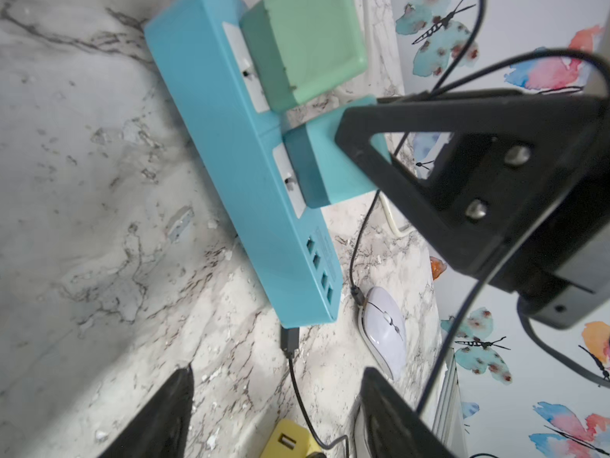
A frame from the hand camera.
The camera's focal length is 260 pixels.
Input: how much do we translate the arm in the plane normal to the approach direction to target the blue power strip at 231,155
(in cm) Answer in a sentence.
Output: Move 1.9 centimeters left and 6.3 centimeters up.
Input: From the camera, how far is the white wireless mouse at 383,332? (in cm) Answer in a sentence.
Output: That's 24.9 centimeters.
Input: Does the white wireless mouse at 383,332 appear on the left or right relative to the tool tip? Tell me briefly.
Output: My answer: right.
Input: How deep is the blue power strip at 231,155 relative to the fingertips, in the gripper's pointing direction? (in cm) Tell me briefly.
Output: About 5.7 centimeters, forward only.
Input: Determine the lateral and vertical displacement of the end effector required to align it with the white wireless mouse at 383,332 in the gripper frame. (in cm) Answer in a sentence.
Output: The gripper should go 10.6 centimeters right and 10.6 centimeters down.
